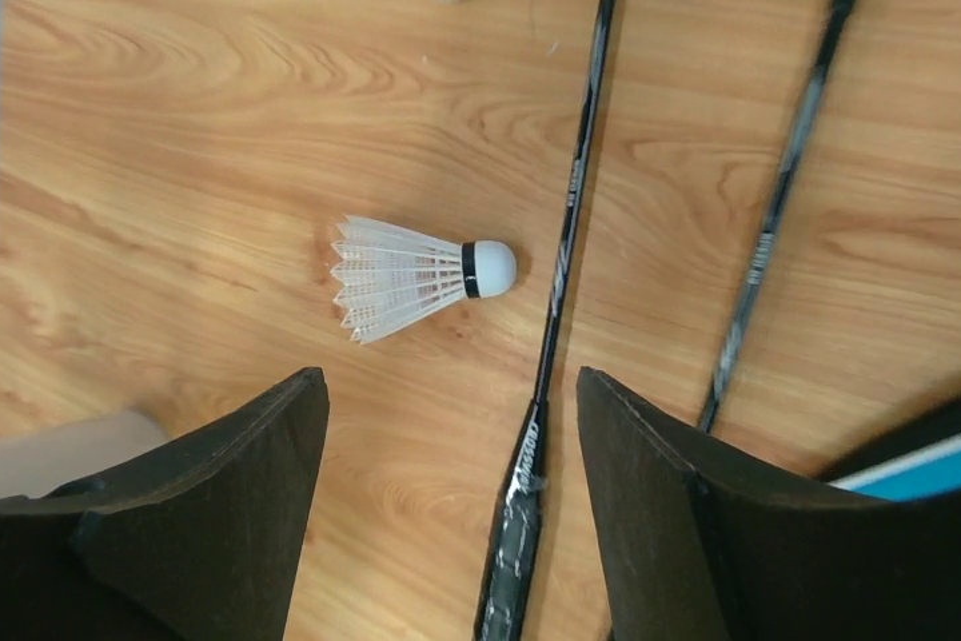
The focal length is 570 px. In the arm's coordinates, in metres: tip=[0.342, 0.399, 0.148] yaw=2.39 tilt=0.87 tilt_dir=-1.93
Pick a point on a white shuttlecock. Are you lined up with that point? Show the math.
White shuttlecock: at (407, 273)
Spot straight below the gripper: (554, 333)
Error right in the picture: about -0.058 m
Error up in the picture: about 0.028 m
Picture right, in the arm's axes = (cos(yaw), sin(yaw)) = (cos(2.39), sin(2.39)) = (-0.731, 0.683)
Picture up, in the arm's axes = (-sin(yaw), cos(yaw)) = (-0.683, -0.731)
Move = error right * picture right + error up * picture up = -0.058 * (-0.731, 0.683) + 0.028 * (-0.683, -0.731) = (0.023, -0.060) m
New position = tip + move = (0.342, 0.399) + (0.023, -0.060) = (0.365, 0.339) m
Distance to move = sqrt(0.023^2 + (-0.060)^2) = 0.064 m
Lined up (within 0.02 m)? 0.064 >= 0.02, so no
